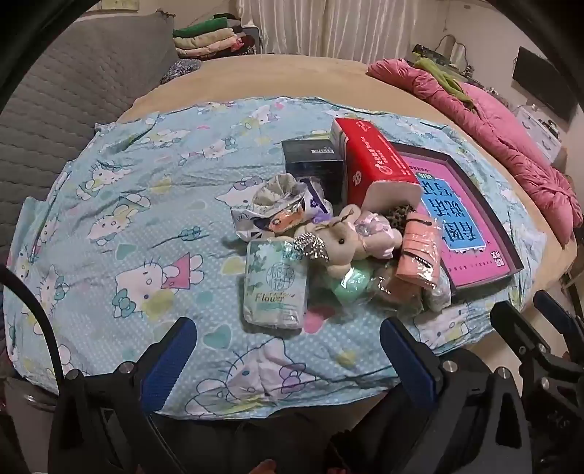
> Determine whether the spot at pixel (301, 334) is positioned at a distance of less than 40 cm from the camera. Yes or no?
yes
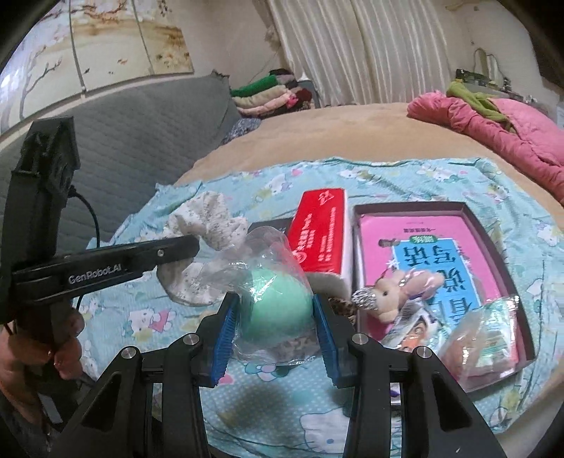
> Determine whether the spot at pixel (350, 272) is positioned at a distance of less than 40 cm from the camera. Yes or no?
yes
